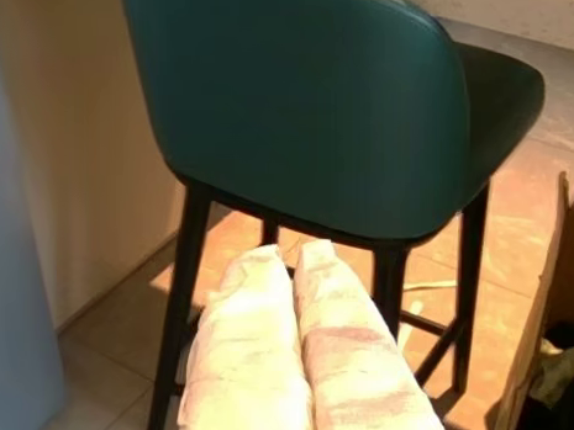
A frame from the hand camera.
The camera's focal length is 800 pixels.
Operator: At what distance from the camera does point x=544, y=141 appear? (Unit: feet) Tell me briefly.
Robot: It's 7.1 feet away.
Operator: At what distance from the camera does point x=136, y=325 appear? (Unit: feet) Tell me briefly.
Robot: It's 4.9 feet away.
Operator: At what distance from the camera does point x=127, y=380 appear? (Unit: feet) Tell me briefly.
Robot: It's 4.6 feet away.
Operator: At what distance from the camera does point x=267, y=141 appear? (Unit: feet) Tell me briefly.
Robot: It's 2.8 feet away.
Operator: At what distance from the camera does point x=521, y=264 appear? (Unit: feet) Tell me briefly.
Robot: It's 5.7 feet away.
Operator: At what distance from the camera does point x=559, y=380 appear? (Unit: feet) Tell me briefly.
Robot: It's 3.8 feet away.
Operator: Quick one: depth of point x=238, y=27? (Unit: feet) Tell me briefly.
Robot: About 2.6 feet.
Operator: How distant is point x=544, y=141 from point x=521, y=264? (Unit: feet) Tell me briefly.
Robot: It comes to 1.8 feet.
